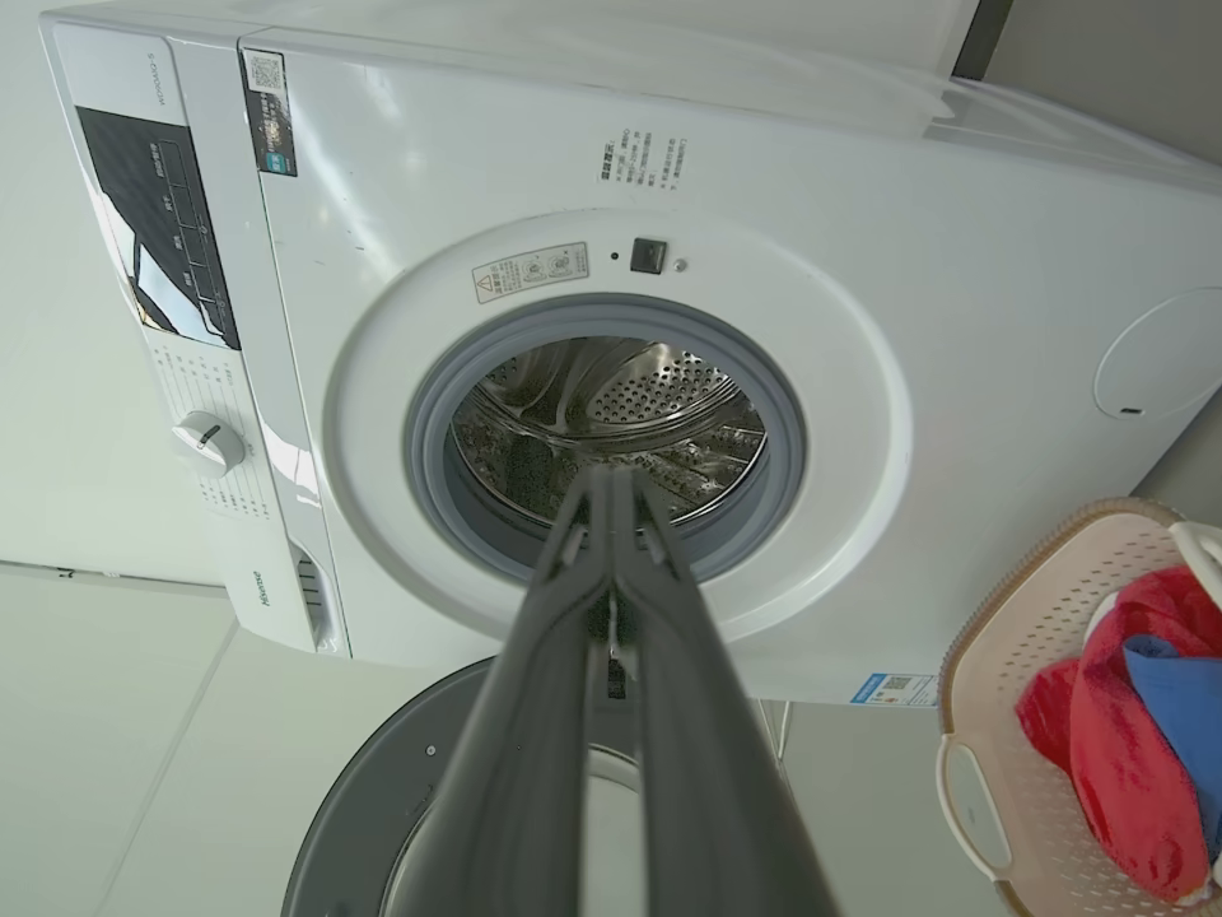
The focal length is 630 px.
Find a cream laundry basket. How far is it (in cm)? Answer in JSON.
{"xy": [1018, 838], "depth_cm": 49.9}
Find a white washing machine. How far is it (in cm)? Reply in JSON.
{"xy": [526, 240], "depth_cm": 41.8}
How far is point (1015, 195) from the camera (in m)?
0.382
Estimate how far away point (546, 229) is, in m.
0.413
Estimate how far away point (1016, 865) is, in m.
0.481
